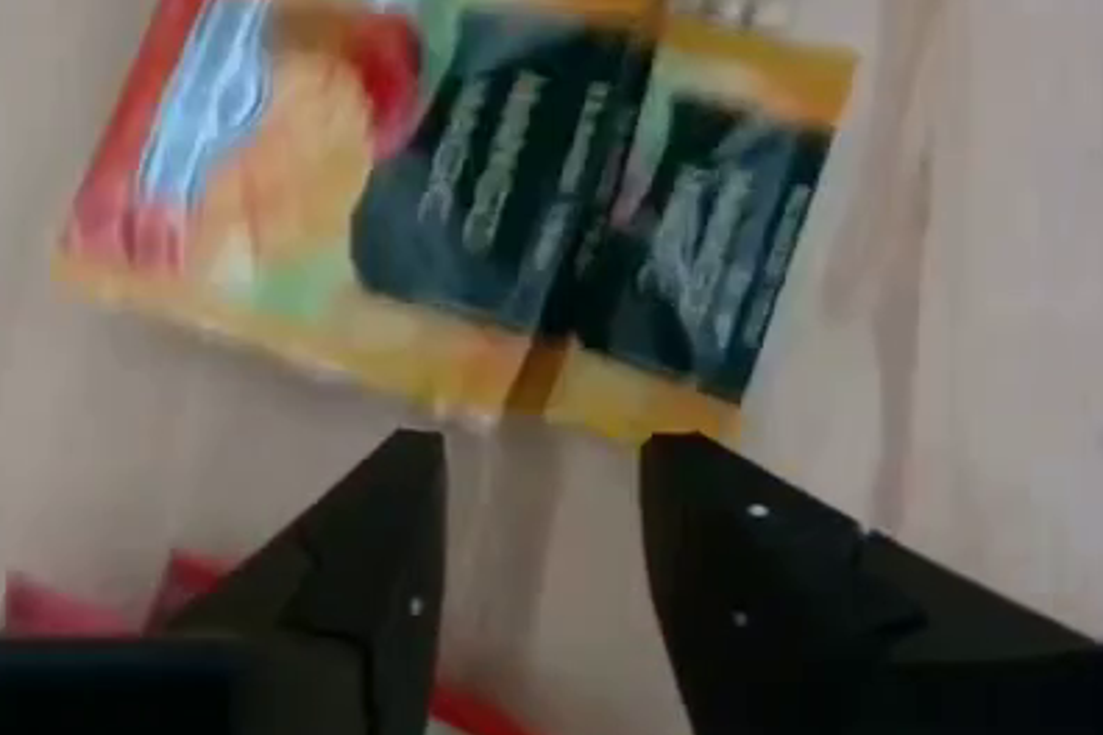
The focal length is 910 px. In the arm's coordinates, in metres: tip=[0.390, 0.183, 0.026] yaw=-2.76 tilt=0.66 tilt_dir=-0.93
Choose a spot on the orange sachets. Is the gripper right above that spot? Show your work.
Orange sachets: at (452, 182)
Where the gripper would land: (560, 470)
Gap right in the image ≈ -0.011 m
Gap up in the image ≈ 0.035 m
Image right, in the arm's axes = (cos(yaw), sin(yaw)) = (cos(-2.76), sin(-2.76)) = (-0.928, -0.372)
Image up, in the arm's axes = (-sin(yaw), cos(yaw)) = (0.372, -0.928)
Move = gap right · image right + gap up · image up = -0.011 · (-0.928, -0.372) + 0.035 · (0.372, -0.928) = (0.023, -0.028) m
Target = tip + move = (0.390, 0.183) + (0.023, -0.028) = (0.413, 0.155) m
Length of the move = √(0.023² + (-0.028)²) = 0.036 m
Lined up (within 0.02 m)? 0.036 ≥ 0.02, so no
